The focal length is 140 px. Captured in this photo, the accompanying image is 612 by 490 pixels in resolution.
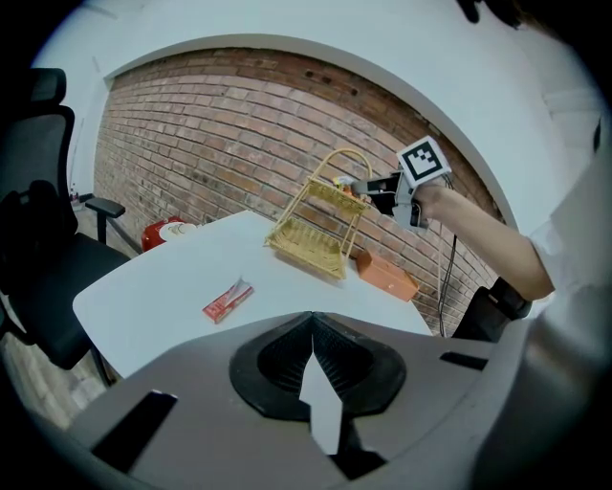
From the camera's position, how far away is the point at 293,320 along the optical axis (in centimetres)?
9.3

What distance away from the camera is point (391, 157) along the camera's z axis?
471 millimetres

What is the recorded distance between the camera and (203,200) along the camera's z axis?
1.921ft

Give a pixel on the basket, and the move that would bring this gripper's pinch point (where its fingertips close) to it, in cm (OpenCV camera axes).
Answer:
(321,231), offset (4.8, -10.5, 49.1)

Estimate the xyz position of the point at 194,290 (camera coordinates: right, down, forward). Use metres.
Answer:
(-0.180, 0.074, 0.187)

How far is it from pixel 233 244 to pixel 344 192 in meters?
0.29

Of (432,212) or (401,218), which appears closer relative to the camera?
(432,212)

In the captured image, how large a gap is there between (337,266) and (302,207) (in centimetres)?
28.9

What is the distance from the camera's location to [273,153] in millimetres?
502

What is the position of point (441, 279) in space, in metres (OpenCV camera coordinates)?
(0.773, 0.213, 0.652)

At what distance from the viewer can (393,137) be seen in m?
0.44

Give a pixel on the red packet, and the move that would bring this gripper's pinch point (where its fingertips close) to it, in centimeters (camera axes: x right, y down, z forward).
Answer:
(228, 300), offset (-13.0, 3.4, 8.4)

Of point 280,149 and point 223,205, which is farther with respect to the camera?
point 223,205

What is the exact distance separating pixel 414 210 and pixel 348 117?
466 mm

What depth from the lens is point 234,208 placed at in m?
0.59

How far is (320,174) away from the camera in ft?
1.71

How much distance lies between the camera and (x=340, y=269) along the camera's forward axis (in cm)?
38.1

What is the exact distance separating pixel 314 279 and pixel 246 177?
19.26 inches

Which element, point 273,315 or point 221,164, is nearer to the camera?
point 273,315
